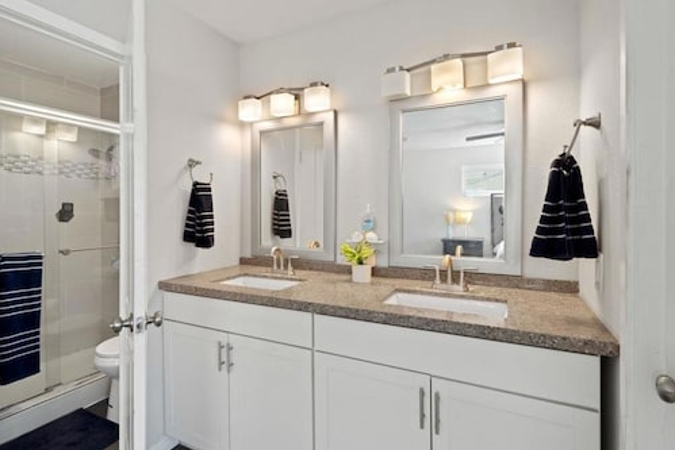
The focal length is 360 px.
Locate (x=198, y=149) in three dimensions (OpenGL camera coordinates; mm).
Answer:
(-862, 465, -2138)

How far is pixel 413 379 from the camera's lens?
1342 millimetres

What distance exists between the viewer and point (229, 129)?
7.80ft

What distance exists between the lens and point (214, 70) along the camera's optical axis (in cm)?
226

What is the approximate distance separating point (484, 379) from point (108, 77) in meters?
2.88

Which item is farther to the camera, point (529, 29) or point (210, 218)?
point (210, 218)

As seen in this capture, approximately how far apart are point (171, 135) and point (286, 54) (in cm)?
93

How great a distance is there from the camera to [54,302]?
97.1 inches

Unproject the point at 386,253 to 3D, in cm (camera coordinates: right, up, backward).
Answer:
(27, -16, -206)

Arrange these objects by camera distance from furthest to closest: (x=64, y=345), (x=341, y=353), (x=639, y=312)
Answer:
(x=64, y=345)
(x=341, y=353)
(x=639, y=312)

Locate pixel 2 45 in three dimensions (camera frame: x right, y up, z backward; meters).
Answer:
(-1.82, 0.97, -1.80)

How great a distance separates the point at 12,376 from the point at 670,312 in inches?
112

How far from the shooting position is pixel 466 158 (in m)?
1.87

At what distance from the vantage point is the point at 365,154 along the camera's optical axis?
211cm

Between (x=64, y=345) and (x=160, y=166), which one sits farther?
(x=64, y=345)

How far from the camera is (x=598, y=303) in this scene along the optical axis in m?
1.32

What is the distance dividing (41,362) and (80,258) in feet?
2.45

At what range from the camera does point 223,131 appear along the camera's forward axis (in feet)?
7.66

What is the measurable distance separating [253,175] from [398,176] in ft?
3.30

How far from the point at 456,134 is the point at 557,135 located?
1.43 feet

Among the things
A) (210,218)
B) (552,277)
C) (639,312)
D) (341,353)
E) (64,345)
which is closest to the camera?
(639,312)

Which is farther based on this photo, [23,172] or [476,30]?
[23,172]

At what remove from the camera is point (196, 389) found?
179cm
